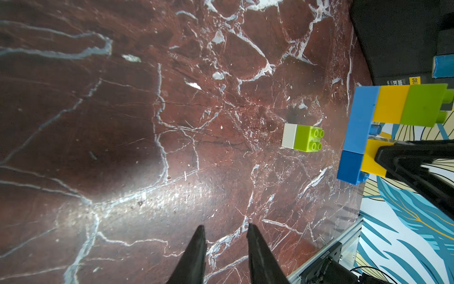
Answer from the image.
the lime green brick near column 309, row 134 sideways distance from gripper: Right by 10.5 cm
the yellow brick near column 391, row 99 sideways distance from gripper: Right by 16.0 cm
the blue brick near column 366, row 94 sideways distance from gripper: Right by 14.5 cm
the blue brick near column 366, row 94 approach depth from the fingertips: 10.4 cm
